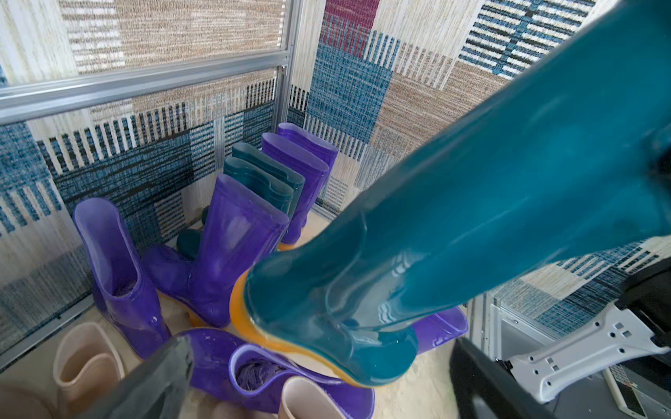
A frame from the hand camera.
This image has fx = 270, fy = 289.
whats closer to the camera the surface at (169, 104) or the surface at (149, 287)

The surface at (149, 287)

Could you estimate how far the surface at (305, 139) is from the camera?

64.3 cm

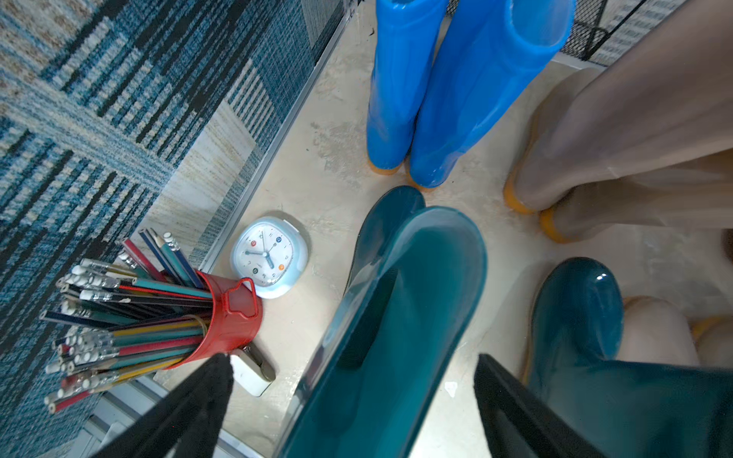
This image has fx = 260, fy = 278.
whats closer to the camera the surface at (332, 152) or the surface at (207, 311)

The surface at (207, 311)

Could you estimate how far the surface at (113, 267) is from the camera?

23.7 cm

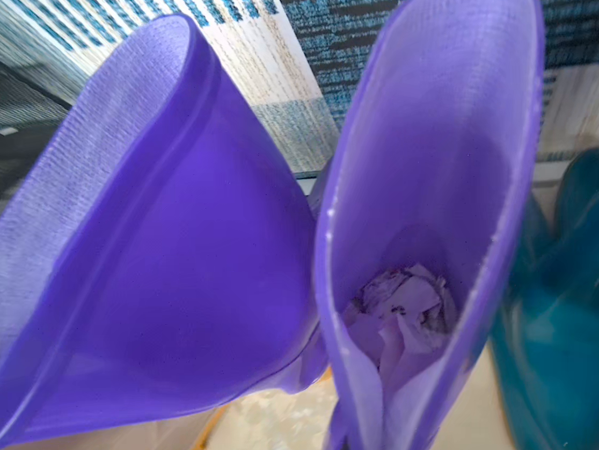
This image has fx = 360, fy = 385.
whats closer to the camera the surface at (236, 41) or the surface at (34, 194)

The surface at (34, 194)

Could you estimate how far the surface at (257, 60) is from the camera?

33.8 cm

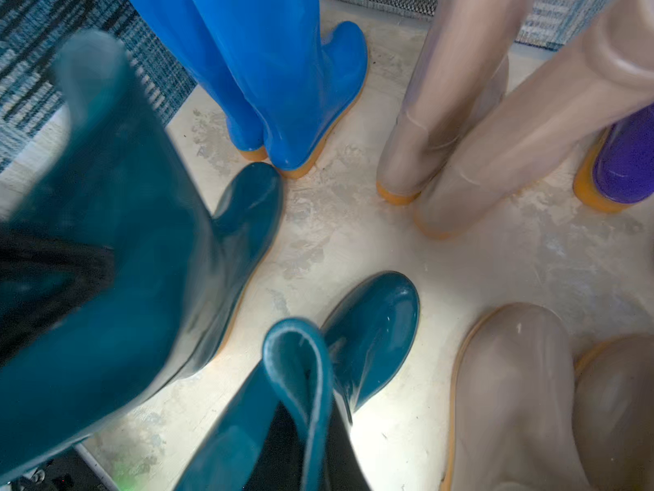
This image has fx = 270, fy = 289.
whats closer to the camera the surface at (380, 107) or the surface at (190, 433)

The surface at (190, 433)

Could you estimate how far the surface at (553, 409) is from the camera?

24.4 cm

